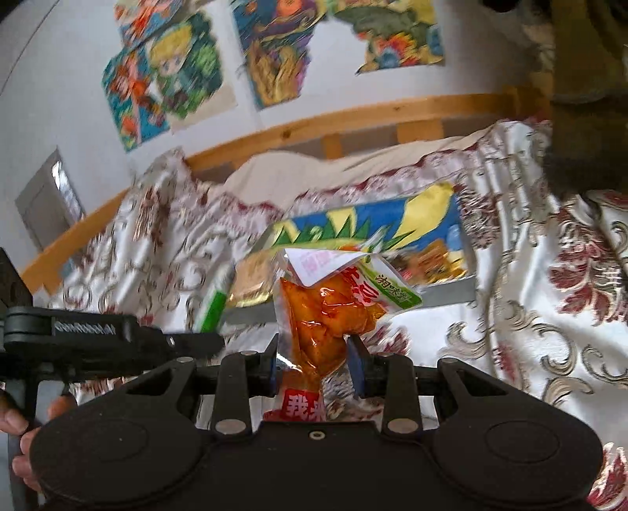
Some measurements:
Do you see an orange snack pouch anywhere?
Yes
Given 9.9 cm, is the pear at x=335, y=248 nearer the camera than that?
Not found
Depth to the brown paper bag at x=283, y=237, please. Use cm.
Not visible
